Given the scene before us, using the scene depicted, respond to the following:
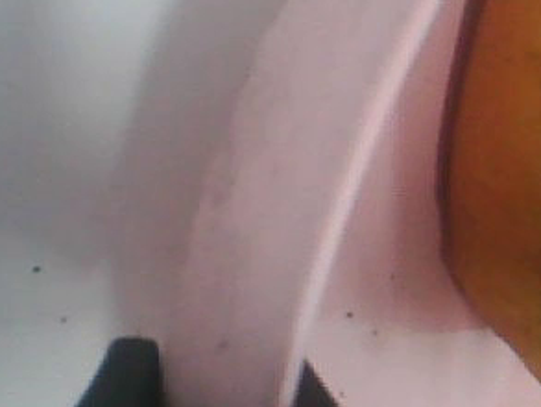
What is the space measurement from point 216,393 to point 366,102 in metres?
0.031

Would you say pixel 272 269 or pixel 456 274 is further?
pixel 456 274

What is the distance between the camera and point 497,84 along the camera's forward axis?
13.7cm

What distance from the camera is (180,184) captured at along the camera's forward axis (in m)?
0.155

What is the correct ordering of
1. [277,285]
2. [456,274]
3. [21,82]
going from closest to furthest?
[277,285] → [21,82] → [456,274]

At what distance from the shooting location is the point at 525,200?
0.136 m

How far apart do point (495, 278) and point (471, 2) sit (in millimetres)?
42

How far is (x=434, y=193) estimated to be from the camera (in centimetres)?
14.8

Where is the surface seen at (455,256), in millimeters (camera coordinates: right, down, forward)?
(29, 8, 149)

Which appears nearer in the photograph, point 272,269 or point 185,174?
point 272,269

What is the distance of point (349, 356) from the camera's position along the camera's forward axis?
0.144m

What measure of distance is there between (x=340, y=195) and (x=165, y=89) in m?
0.074

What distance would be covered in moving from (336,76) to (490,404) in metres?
0.108

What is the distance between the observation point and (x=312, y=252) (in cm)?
8.0

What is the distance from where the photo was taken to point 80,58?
0.135m

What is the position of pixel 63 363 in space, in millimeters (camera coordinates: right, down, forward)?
(-34, 26, 149)

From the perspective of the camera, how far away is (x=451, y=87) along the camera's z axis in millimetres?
143

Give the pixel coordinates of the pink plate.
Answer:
(348, 221)
